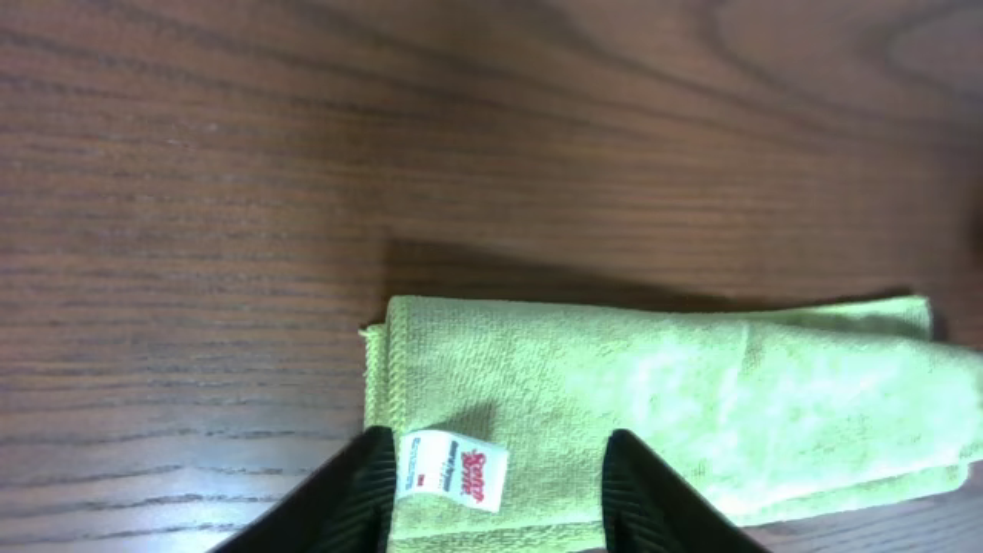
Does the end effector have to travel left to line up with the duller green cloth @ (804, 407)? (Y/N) N.
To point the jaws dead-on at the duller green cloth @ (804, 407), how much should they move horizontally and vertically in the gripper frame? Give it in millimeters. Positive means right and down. (134, 73)
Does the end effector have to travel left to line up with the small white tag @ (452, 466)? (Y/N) Y.
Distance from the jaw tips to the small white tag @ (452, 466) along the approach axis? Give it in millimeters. 46
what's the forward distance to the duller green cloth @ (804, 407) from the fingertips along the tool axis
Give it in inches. 3.8
